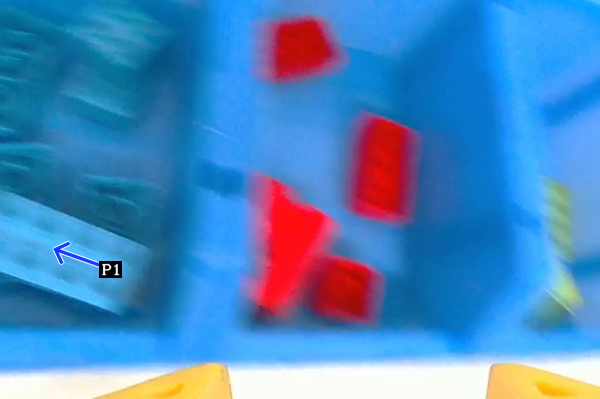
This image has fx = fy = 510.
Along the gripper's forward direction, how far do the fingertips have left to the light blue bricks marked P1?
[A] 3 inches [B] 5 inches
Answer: B
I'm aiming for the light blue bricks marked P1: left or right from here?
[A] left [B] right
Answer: A
